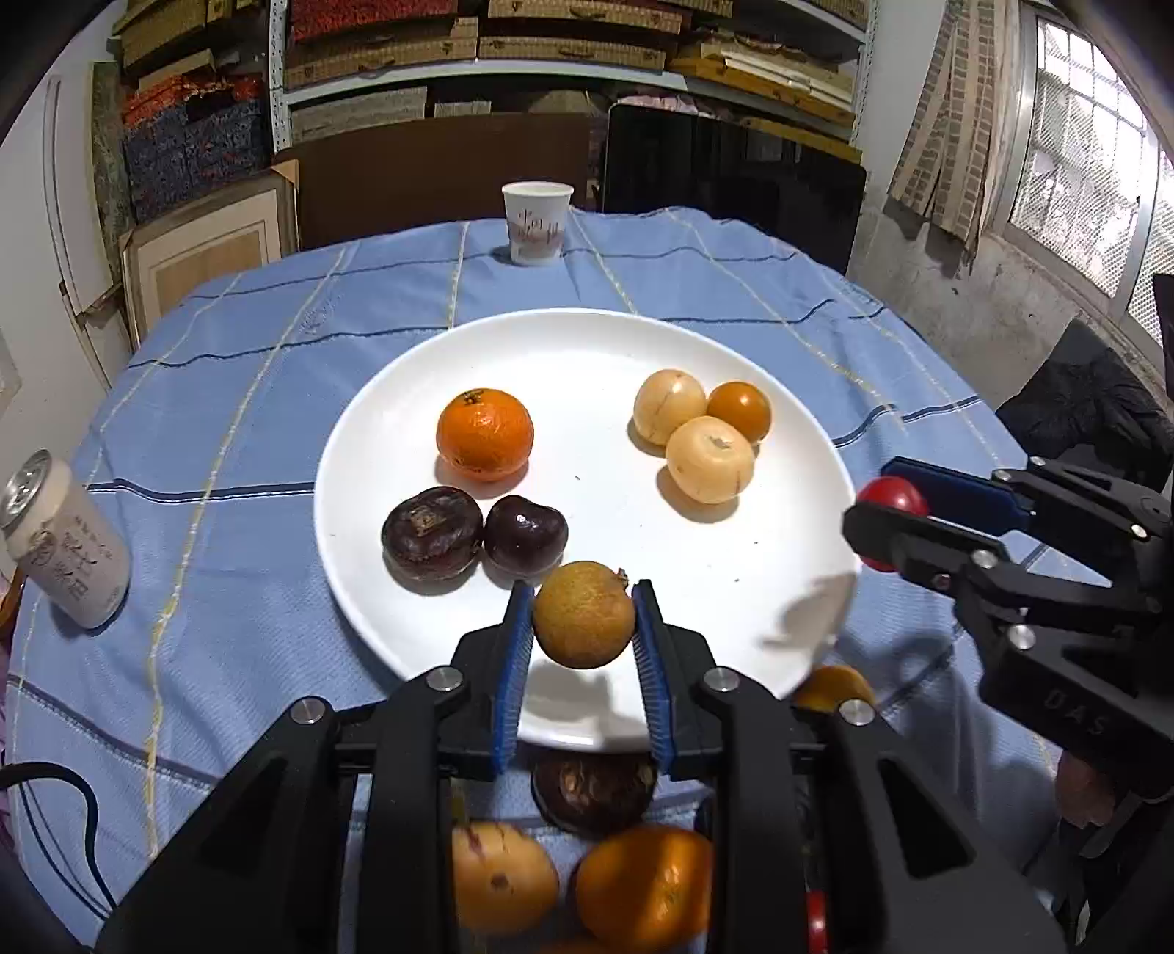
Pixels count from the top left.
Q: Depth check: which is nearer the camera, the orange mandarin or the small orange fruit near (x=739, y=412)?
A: orange mandarin
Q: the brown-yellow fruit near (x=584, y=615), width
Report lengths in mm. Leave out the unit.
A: 25
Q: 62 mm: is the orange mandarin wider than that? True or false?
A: False.
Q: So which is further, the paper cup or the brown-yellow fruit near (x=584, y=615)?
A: paper cup
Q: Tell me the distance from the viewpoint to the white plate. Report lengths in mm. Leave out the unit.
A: 282
